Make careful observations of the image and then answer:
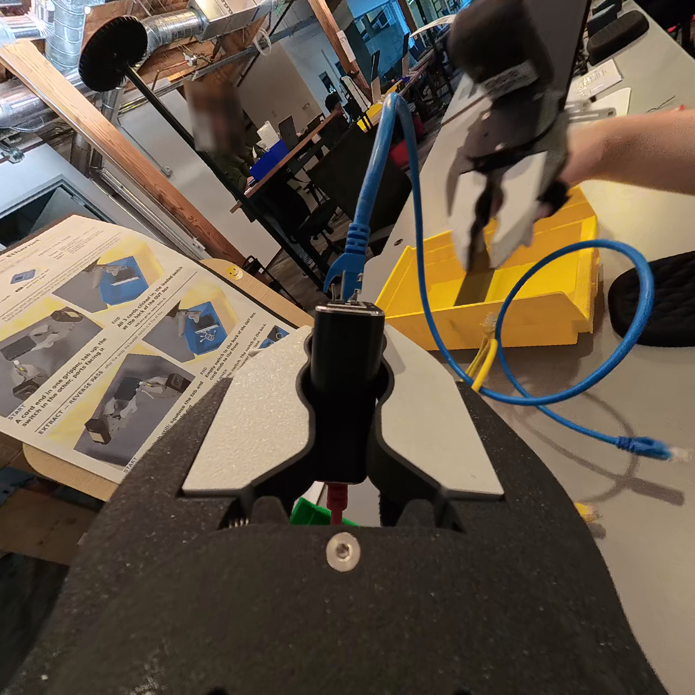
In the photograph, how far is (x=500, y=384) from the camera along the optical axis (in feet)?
1.28

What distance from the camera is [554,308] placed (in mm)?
323

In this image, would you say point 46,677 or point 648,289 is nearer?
point 46,677

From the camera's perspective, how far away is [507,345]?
0.41 metres

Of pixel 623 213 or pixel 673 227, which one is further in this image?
pixel 623 213

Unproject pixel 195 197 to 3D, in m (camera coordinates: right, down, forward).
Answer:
(-2.492, -2.462, 4.774)

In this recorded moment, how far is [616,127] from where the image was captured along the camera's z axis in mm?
266

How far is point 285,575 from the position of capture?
0.152ft

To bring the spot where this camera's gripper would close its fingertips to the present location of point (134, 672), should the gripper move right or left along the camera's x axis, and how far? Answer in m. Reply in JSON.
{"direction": "left", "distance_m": 0.026}

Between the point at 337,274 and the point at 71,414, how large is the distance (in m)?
0.37

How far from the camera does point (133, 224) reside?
357.2 cm

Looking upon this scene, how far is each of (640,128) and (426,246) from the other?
32.8 cm

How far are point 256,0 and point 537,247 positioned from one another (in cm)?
606.7

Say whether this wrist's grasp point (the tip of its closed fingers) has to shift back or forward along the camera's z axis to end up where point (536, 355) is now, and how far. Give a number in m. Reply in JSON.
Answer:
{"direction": "forward", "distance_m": 0.242}

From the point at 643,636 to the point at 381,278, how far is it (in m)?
0.73

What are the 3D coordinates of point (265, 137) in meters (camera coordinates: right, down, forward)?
(-0.597, -1.521, 2.114)

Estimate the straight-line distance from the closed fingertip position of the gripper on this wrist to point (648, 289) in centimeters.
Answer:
19.6

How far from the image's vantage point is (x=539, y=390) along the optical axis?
13.94 inches

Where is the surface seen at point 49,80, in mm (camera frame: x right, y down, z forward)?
(-2154, -1929, 2107)

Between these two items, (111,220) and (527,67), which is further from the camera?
(111,220)

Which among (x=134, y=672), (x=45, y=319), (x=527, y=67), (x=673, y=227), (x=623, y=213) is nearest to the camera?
(x=134, y=672)

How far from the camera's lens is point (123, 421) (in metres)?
0.33

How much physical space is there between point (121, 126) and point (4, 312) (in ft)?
18.43

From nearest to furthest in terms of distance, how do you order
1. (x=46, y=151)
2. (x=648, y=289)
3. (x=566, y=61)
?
(x=648, y=289) < (x=566, y=61) < (x=46, y=151)

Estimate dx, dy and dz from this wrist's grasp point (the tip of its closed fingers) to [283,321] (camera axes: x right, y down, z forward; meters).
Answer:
(-0.102, -0.033, 0.331)

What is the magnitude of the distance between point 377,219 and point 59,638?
62.90 inches

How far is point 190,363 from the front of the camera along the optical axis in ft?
1.27
